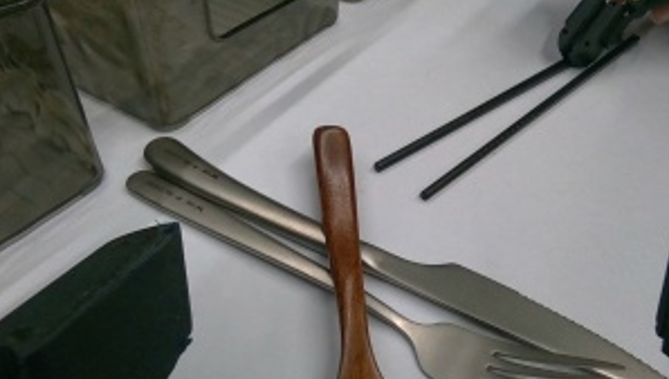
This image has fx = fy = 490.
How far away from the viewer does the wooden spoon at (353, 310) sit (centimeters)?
Estimated at 15.7 cm.
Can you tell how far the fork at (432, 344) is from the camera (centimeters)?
Approximately 16.2 cm.
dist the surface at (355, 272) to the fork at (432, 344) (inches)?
1.4 in
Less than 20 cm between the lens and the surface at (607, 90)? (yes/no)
no
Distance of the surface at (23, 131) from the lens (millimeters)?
Looks like 173 mm.
